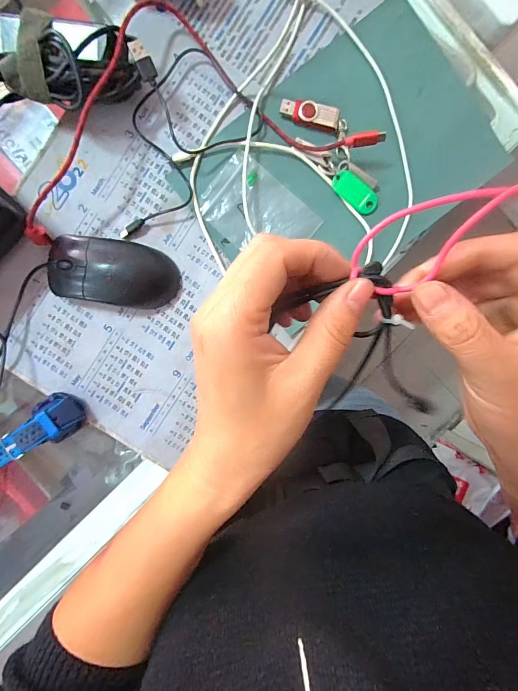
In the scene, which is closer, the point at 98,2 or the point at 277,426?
the point at 277,426

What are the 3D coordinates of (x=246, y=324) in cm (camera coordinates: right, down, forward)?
(-0.5, -0.8, 13.2)

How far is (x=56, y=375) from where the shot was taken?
33.1 cm

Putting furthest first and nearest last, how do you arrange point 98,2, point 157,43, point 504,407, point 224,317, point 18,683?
point 98,2 > point 157,43 > point 18,683 > point 504,407 > point 224,317

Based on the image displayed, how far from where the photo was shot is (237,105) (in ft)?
1.030

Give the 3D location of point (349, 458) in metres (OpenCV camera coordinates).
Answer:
(0.084, 0.105, 0.326)

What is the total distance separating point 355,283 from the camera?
0.145 meters

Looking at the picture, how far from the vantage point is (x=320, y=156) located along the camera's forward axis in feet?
1.044

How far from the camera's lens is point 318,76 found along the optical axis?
0.321 metres

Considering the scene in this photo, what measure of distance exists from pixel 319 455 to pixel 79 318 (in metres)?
0.263

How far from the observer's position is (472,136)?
327 mm

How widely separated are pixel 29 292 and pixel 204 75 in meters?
0.255

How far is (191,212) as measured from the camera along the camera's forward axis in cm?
32.2

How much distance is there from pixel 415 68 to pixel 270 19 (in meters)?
0.139

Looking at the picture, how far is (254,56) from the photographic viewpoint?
0.316 m

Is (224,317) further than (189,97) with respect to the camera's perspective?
No

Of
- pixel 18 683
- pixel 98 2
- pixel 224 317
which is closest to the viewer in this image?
pixel 224 317

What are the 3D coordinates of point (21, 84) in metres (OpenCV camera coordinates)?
(-0.187, -0.205, 0.272)

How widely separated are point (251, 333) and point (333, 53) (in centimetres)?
32.7

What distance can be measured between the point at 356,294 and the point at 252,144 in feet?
0.776

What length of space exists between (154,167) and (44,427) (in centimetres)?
25.2

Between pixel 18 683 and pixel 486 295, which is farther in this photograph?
pixel 18 683

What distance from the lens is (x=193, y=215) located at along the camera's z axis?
12.70 inches
